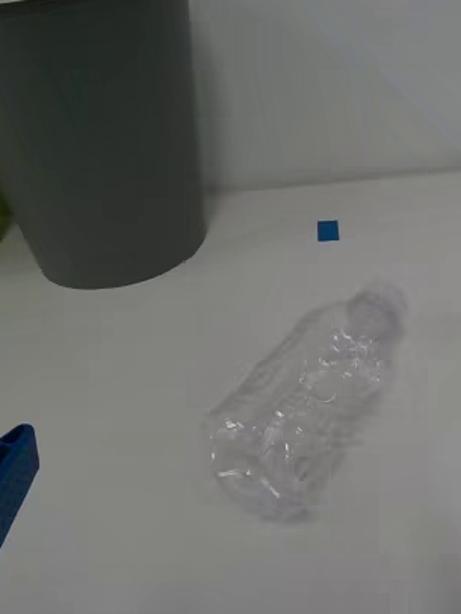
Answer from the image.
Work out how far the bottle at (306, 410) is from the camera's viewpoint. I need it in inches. 13.9 inches
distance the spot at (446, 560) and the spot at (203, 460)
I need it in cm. 13.3 centimetres
